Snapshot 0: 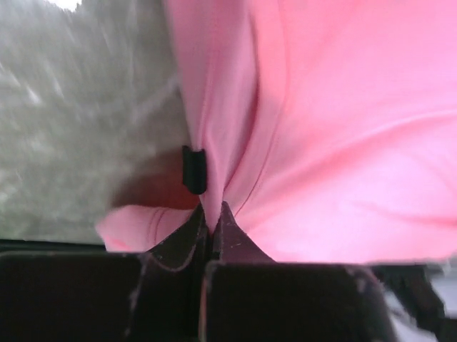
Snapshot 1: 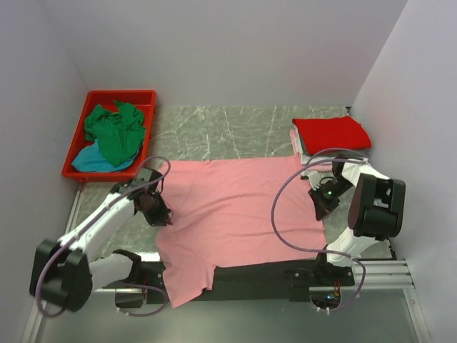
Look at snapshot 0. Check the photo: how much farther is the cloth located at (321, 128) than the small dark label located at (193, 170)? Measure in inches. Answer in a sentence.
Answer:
The difference in camera distance, the cloth located at (321, 128) minus the small dark label located at (193, 170), is 1.4in.
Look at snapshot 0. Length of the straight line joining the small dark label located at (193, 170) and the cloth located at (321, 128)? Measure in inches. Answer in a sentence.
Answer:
The small dark label located at (193, 170) and the cloth located at (321, 128) are 3.8in apart.
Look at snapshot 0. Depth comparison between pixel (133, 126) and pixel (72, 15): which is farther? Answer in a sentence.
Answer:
Ranking pixel (133, 126) and pixel (72, 15) by depth, the farther comes out as pixel (133, 126).
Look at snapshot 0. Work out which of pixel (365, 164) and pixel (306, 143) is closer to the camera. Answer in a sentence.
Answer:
For pixel (365, 164) versus pixel (306, 143), closer to the camera is pixel (306, 143).
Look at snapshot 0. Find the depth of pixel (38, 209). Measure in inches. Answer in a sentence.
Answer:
From the lens, pixel (38, 209) is about 7.2in away.
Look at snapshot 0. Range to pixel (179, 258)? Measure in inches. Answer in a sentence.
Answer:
Seen from the camera, pixel (179, 258) lies at a depth of 2.9in.
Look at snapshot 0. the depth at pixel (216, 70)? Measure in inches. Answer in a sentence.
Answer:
The z-distance from the camera to pixel (216, 70) is 5.7in.
